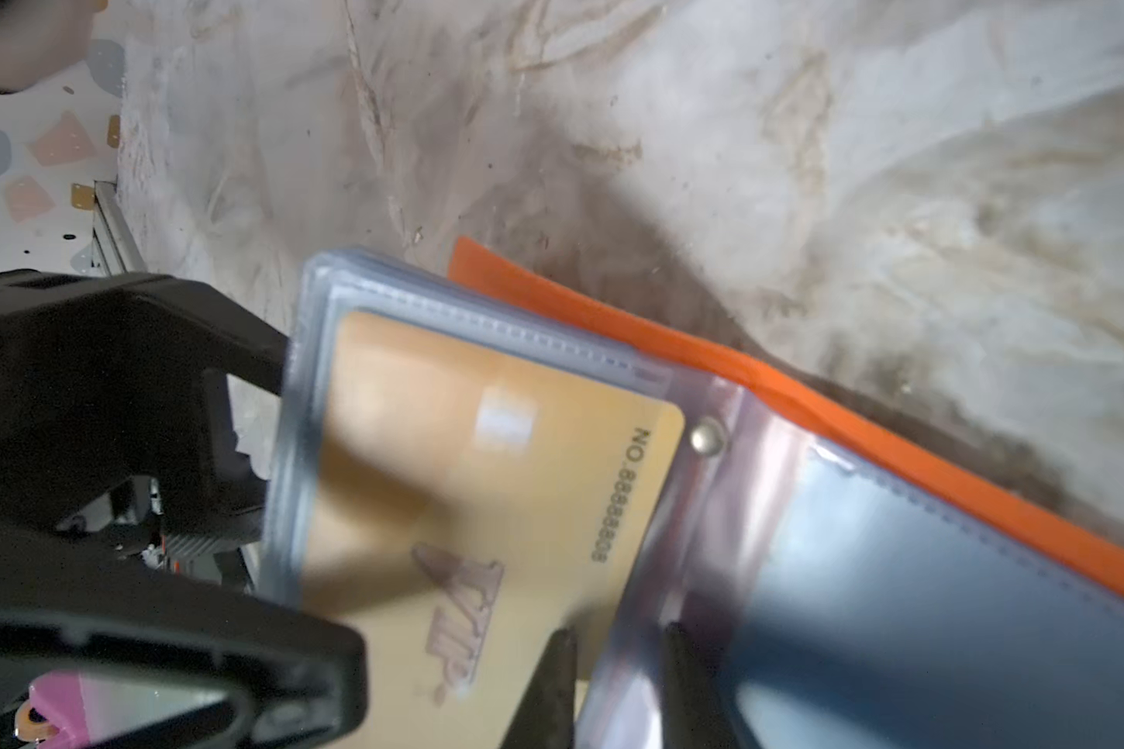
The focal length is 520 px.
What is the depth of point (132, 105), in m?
0.361
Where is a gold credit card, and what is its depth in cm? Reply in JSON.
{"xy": [489, 466], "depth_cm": 8.2}
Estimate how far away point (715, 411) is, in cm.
8.4
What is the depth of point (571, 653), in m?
0.085
